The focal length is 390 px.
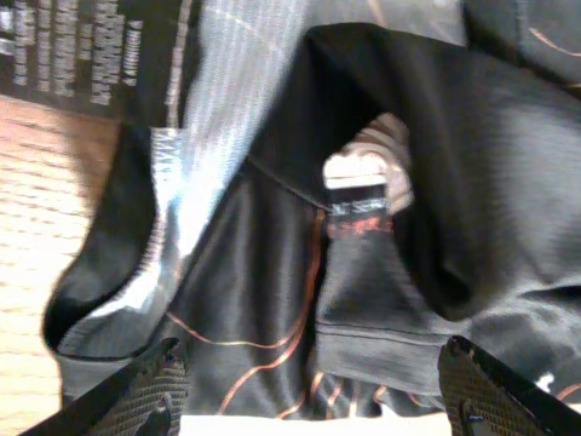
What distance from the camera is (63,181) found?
0.332ft

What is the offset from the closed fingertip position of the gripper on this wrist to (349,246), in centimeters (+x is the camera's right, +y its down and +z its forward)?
(1.2, -2.5, 2.1)

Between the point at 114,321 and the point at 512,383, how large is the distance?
10.6 centimetres

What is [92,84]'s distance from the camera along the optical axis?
0.308 ft

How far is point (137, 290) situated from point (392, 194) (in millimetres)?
79

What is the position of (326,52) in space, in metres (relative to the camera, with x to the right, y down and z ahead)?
(0.009, -0.043, 0.101)

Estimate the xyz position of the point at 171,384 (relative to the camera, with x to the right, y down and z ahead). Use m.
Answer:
(-0.026, 0.036, 0.088)

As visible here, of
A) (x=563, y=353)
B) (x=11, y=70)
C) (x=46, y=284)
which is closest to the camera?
(x=11, y=70)

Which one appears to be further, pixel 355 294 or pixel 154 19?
pixel 355 294

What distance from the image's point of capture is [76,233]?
0.351 feet

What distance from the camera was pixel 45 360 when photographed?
0.120m

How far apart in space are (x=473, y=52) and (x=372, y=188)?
4.7cm

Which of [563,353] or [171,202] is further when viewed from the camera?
[563,353]

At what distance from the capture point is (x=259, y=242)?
114 mm

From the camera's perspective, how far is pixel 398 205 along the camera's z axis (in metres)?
0.114

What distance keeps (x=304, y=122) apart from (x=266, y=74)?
0.015 meters

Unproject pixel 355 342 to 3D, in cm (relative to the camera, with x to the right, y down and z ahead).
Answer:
(2.1, 4.0, 12.6)

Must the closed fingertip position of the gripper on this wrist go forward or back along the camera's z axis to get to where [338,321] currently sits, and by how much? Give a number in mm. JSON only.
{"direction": "forward", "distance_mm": 28}

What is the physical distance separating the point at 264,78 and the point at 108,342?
90mm

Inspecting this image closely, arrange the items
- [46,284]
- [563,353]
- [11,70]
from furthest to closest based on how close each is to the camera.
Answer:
[563,353], [46,284], [11,70]

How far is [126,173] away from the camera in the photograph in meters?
0.103

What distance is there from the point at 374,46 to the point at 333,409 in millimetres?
126

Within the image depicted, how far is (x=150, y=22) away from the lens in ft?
0.298

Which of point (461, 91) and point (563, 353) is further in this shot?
point (563, 353)

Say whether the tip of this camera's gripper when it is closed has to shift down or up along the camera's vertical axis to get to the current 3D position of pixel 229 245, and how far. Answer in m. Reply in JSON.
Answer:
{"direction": "up", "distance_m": 0.026}

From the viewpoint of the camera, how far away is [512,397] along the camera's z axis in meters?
0.062

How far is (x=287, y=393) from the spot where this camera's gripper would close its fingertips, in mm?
49
